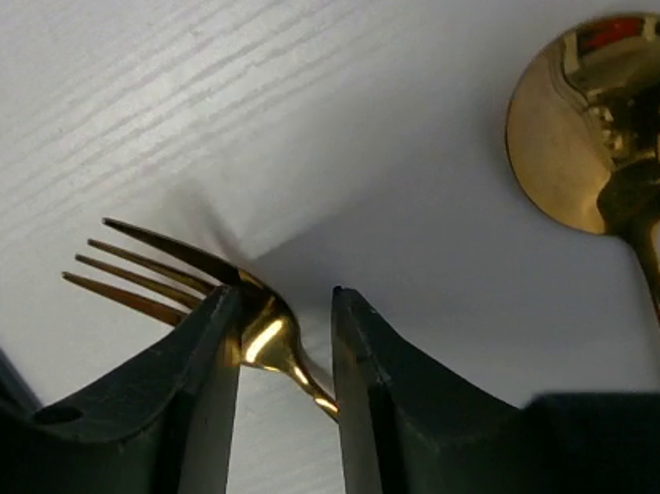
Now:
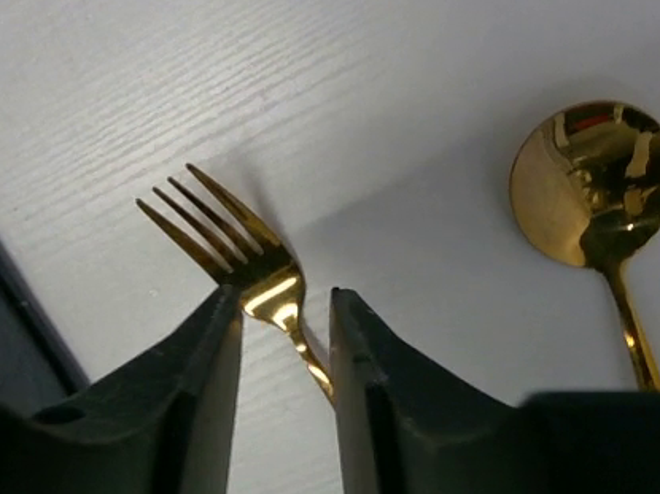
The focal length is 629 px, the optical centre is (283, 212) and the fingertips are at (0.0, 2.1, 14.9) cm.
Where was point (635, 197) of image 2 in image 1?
out of view
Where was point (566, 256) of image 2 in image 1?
[582, 221]
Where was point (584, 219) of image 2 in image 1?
[604, 173]
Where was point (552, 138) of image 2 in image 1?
[560, 67]
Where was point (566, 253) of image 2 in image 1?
[582, 217]
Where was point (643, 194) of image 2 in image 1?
out of view
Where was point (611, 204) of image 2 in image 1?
[640, 151]
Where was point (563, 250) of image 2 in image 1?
[578, 213]
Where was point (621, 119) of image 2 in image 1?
[653, 35]
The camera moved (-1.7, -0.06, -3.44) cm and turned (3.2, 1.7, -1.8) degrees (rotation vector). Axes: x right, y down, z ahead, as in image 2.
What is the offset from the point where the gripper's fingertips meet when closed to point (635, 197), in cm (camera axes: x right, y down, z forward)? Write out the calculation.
Same point in image 1: out of view, so can't triangulate
Estimated depth: about 15.4 cm
Right of the camera = (x - centre x) * depth / focal length = (635 - 283) * 15.4 / 629 = 8.6 cm
Down from the camera = (y - centre y) * depth / focal length = (197 - 212) * 15.4 / 629 = -0.4 cm
Offset = (right, down, depth) - fingertips = (8.6, -0.4, 15.4) - (0.0, 2.1, 14.9) = (8.6, -2.5, 0.5) cm
Would closing now pinch that exact spot? no
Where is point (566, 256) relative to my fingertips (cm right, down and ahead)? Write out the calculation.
Same point in image 1: (582, 221)
Lens distortion: small
Without the rotation = (582, 221) rotated by (-3.2, -1.7, 1.8) degrees = (559, 265)
Parallax in y = 265 - 256 = 9 px, too small to triangulate
Estimated depth: about 16.3 cm
Right of the camera = (x - centre x) * depth / focal length = (566 - 283) * 16.3 / 629 = 7.3 cm
Down from the camera = (y - centre y) * depth / focal length = (256 - 212) * 16.3 / 629 = 1.1 cm
Offset = (right, down, depth) - fingertips = (7.3, 1.1, 16.3) - (0.0, 2.1, 14.9) = (7.3, -1.0, 1.4) cm
Would closing now pinch that exact spot? no
